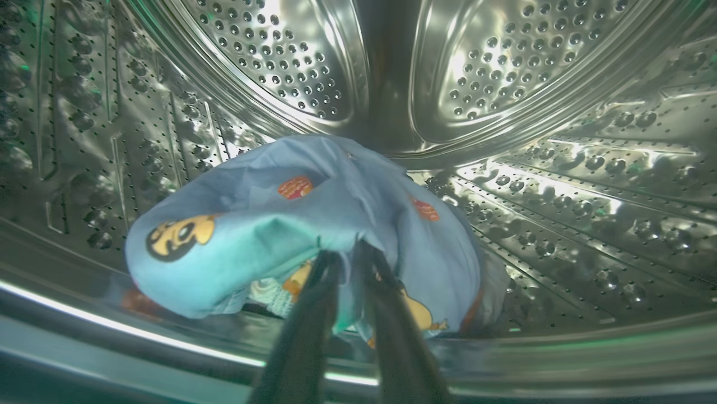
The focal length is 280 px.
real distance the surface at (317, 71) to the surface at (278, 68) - 5.0 centimeters
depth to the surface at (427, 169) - 36.4 centimeters
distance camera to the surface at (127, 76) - 25.4 centimeters
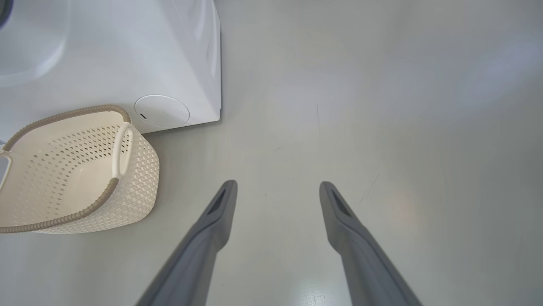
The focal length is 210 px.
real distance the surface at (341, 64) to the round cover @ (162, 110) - 44.8 centimeters
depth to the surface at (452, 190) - 36.6 centimeters
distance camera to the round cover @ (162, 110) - 43.2 centimeters
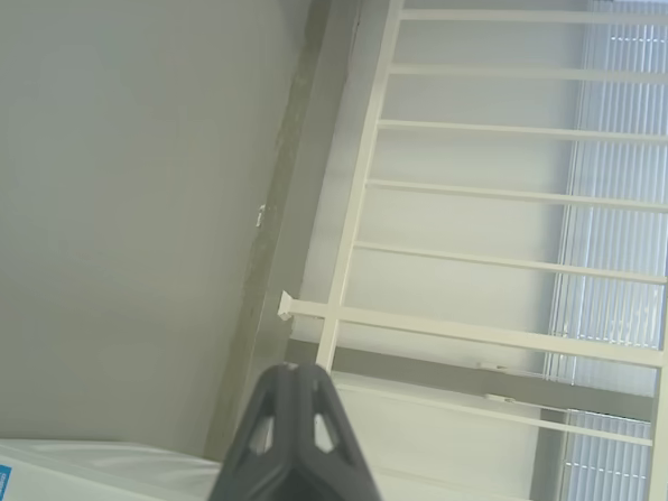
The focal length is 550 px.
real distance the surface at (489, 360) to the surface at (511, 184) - 39.8 centimeters
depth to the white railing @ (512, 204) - 125.1 centimeters
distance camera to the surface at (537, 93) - 130.5 centimeters
